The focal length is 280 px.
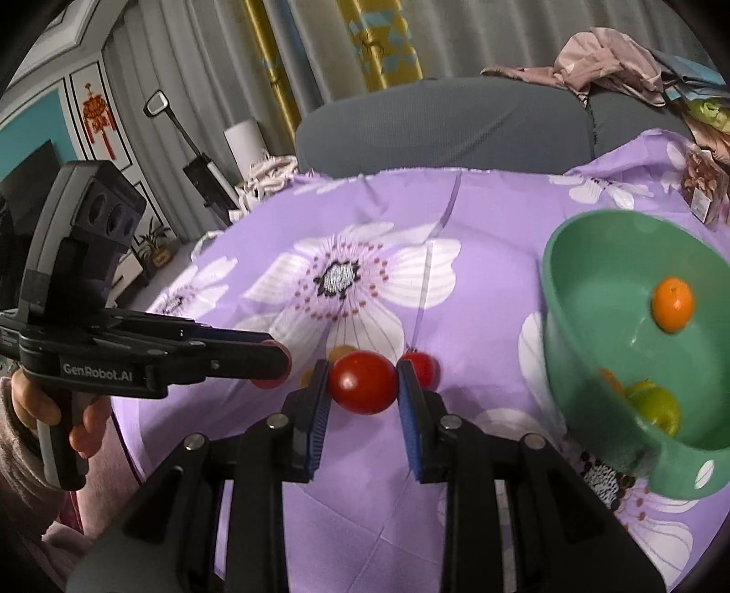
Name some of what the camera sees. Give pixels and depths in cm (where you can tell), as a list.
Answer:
- green-yellow fruit (657,403)
- red tomato (362,382): 10.3 cm
- green bowl (593,319): 17.3 cm

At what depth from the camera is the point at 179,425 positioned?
0.189 m

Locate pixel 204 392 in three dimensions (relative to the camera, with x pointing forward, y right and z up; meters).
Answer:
(0.218, -0.151, -0.088)

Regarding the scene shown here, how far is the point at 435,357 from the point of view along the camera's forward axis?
0.651ft

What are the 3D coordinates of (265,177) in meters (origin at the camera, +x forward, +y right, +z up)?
(0.761, -0.309, 0.371)

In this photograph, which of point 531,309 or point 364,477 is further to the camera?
point 531,309

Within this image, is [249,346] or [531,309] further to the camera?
[531,309]

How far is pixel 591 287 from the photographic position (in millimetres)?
184

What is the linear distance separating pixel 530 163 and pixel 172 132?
2.078 metres

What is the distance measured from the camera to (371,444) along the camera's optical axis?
16.3 cm

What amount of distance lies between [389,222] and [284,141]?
3.647ft

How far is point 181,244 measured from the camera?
2.039 m

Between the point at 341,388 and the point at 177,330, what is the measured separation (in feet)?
0.399

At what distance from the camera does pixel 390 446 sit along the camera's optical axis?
0.518 feet

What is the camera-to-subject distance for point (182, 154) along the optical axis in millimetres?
1430

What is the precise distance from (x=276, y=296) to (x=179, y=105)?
181.0cm

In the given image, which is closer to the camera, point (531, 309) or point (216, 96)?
point (531, 309)

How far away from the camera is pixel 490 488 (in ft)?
0.164
